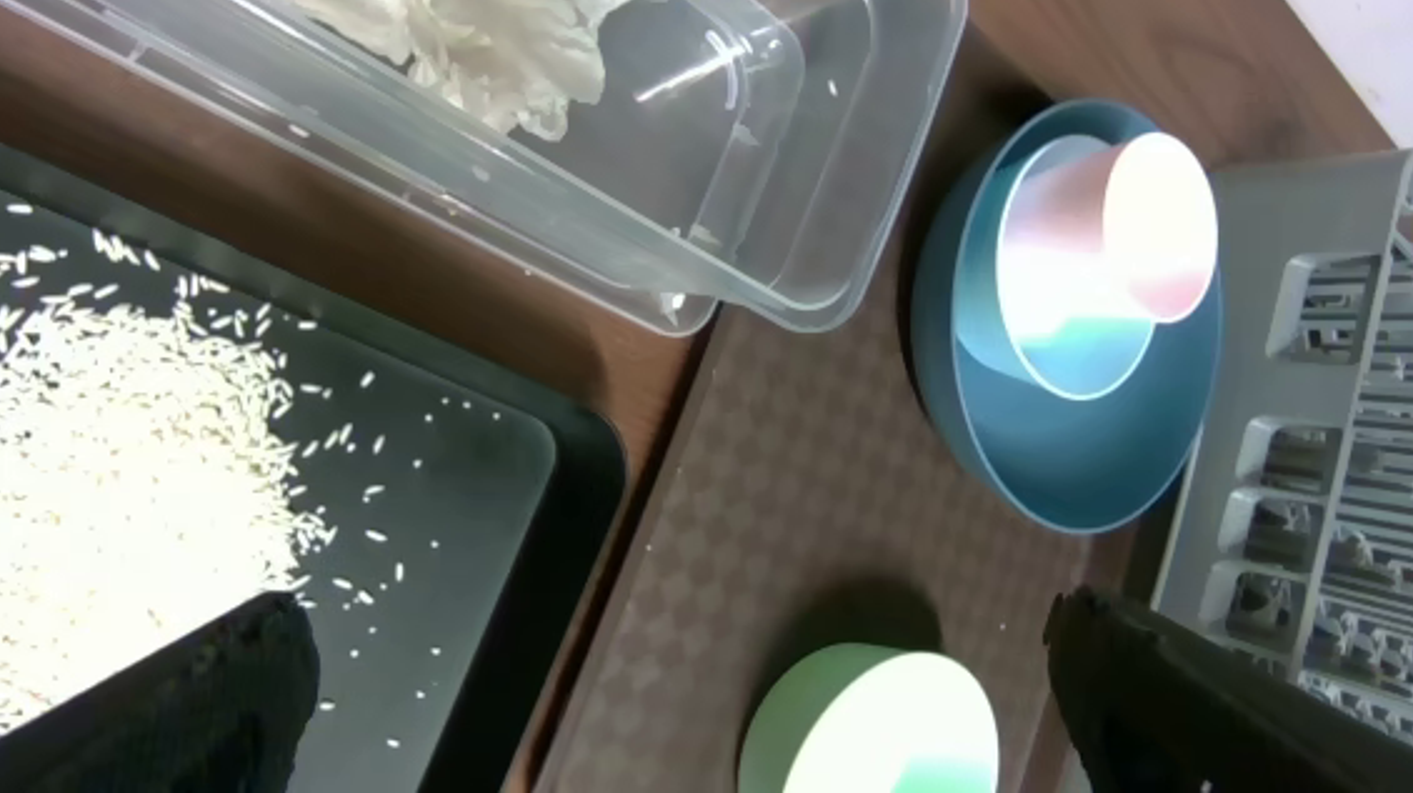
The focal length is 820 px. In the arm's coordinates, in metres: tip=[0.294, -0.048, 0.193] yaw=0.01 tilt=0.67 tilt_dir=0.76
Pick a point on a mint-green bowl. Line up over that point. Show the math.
Mint-green bowl: at (874, 731)
Where the gripper would land: (367, 433)
Offset right in the image ≈ 0.222 m
Offset up in the image ≈ -0.150 m
Image right, in the arm's axes = (cos(yaw), sin(yaw)) = (cos(0.01), sin(0.01)) = (1.000, 0.010)
Image up, in the arm's axes = (-sin(yaw), cos(yaw)) = (-0.010, 1.000)
Move = offset right × image right + offset up × image up = 0.222 × (1.000, 0.010) + (-0.150) × (-0.010, 1.000) = (0.224, -0.148) m
Target = tip + move = (0.294, -0.048) + (0.224, -0.148) = (0.518, -0.196) m
Distance to move = √(0.224² + (-0.148)²) = 0.268 m
Lined up before the move (within 0.02 m)? 0.268 ≥ 0.02, so no
